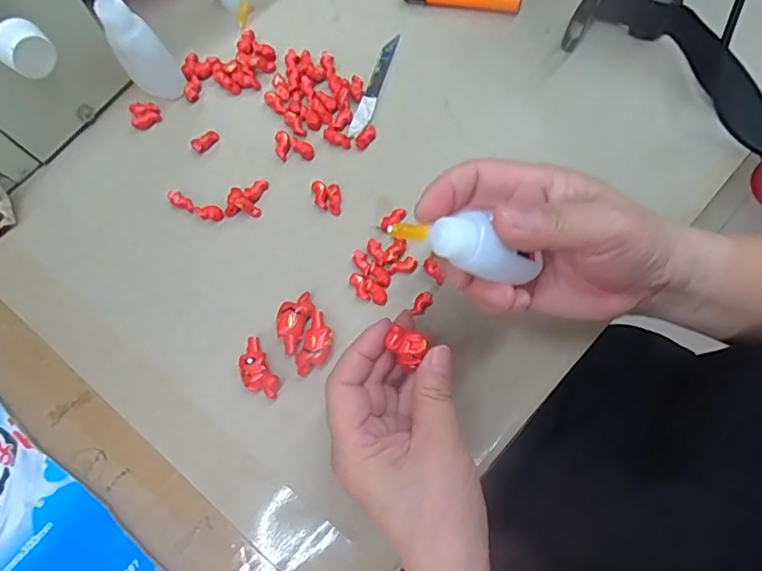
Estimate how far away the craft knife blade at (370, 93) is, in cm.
35.1
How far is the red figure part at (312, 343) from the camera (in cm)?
31.4
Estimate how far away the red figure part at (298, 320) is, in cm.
31.8
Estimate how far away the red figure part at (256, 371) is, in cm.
31.2
